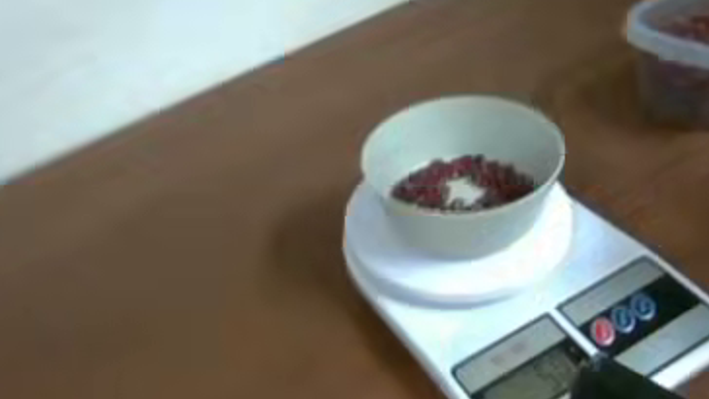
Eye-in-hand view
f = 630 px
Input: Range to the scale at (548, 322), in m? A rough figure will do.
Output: 0.37 metres
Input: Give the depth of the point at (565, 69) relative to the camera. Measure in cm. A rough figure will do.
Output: 61 centimetres
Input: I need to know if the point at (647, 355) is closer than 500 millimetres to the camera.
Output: Yes
